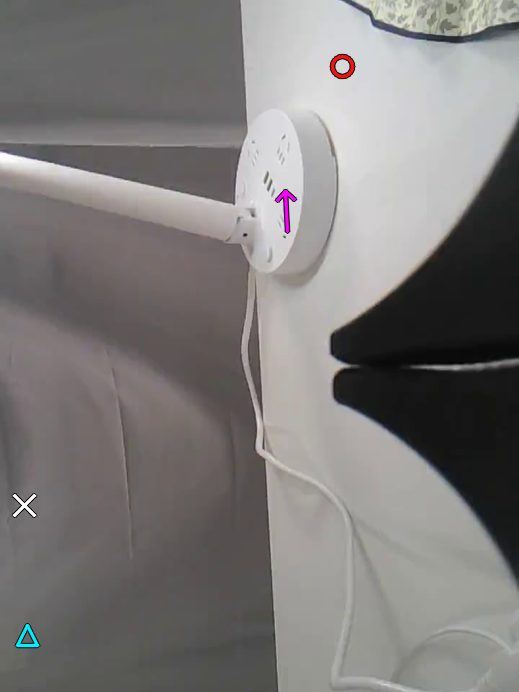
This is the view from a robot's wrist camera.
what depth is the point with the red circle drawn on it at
Approximately 0.543 metres
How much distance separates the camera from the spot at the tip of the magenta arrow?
Approximately 0.571 metres
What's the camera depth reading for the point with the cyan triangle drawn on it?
Approximately 1.400 metres
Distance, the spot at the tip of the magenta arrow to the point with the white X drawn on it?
Approximately 1.100 metres
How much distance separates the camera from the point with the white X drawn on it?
Approximately 1.398 metres
